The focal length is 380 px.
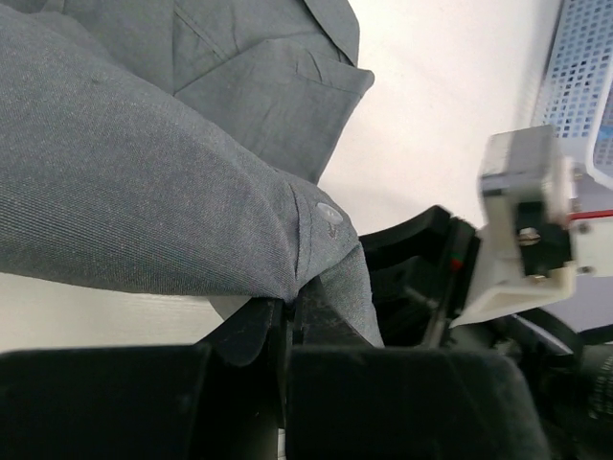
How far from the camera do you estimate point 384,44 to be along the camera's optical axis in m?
0.39

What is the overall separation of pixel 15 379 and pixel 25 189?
0.288 ft

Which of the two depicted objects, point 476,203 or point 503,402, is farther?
point 476,203

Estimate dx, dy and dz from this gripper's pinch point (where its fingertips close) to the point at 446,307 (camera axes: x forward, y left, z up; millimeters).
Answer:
(18, -67, -16)

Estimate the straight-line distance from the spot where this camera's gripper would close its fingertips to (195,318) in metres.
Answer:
0.20

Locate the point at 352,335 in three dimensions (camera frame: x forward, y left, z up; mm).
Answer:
(82, -10, -22)

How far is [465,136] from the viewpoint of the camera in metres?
0.51

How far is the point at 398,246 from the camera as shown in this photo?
0.647ft

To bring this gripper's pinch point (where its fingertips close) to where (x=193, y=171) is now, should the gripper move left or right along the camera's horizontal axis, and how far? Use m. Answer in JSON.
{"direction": "left", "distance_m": 0.033}

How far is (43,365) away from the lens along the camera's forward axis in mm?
33

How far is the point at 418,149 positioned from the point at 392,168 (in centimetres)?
4.9

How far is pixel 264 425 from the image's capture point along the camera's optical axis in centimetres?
6.5

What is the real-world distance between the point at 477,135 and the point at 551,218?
450 mm

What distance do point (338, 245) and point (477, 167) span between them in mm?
471

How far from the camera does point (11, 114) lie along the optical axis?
0.359 ft

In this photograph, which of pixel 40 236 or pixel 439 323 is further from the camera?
pixel 439 323

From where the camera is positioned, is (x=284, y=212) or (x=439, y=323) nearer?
(x=284, y=212)

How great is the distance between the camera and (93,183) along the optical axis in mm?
109

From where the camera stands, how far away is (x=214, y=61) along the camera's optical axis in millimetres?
287

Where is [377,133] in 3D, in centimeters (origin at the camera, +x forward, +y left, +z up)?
(40.8, -7.5, 11.1)

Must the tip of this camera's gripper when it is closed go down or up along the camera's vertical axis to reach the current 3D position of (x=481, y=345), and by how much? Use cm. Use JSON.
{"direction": "down", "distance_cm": 3.8}

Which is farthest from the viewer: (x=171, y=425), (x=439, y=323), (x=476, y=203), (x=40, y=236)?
(x=476, y=203)

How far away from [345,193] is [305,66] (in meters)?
0.13

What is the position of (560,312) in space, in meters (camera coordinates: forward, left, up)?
(0.717, -0.486, -0.150)

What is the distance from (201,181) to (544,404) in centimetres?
17.6

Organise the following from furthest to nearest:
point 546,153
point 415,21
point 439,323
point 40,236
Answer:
point 415,21
point 439,323
point 546,153
point 40,236

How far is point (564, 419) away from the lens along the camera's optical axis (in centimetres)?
15.8
